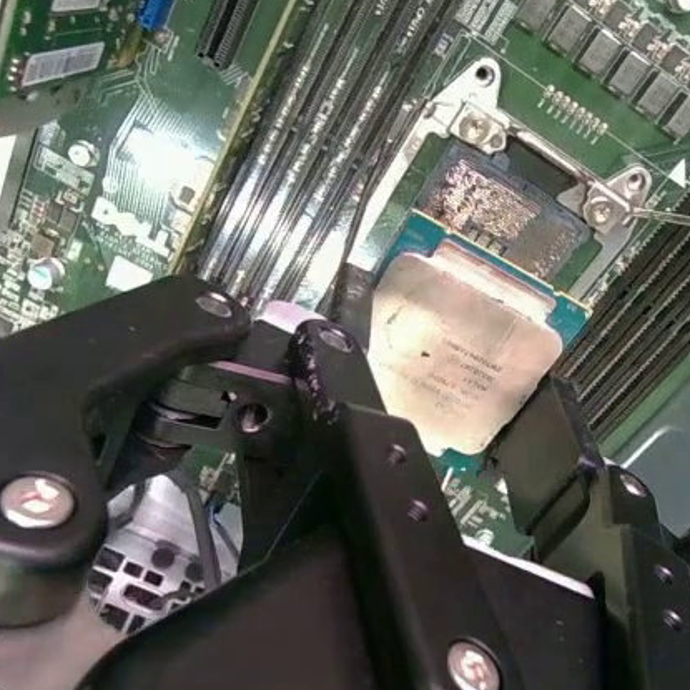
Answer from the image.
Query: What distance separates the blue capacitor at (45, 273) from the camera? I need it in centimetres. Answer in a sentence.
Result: It's about 21.8 cm away.
